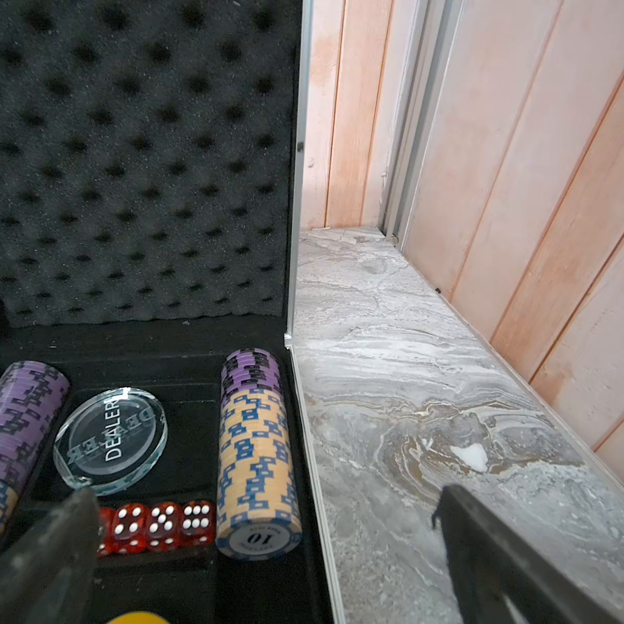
Camera frame vertical offset sign from the gripper's centerline for the smaller silver case seen at (96,162):
Up
the smaller silver case seen at (96,162) lateral displacement from the jaws:
0.10 m to the left
forward distance from the jaw tips along the gripper's pointing direction to the smaller silver case seen at (96,162):
0.14 m
